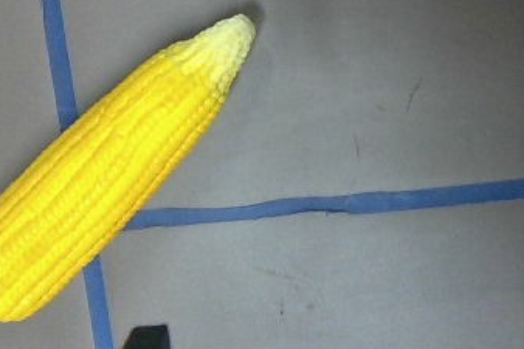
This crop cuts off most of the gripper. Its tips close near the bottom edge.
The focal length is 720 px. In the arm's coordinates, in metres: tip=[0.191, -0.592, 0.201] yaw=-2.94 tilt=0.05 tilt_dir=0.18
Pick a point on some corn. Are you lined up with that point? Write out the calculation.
Corn: at (96, 176)
Spot straight below the gripper: (377, 149)
Error right in the image ≈ -0.124 m
Error up in the image ≈ -0.001 m
Image right, in the arm's axes = (cos(yaw), sin(yaw)) = (cos(-2.94), sin(-2.94)) = (-0.980, -0.200)
Image up, in the arm's axes = (-sin(yaw), cos(yaw)) = (0.200, -0.980)
Move = error right · image right + error up · image up = -0.124 · (-0.980, -0.200) + (-0.001) · (0.200, -0.980) = (0.121, 0.026) m
New position = tip + move = (0.191, -0.592) + (0.121, 0.026) = (0.312, -0.566) m
Distance to move = √(0.121² + 0.026²) = 0.124 m
Lined up (within 0.02 m)? 0.124 ≥ 0.02, so no
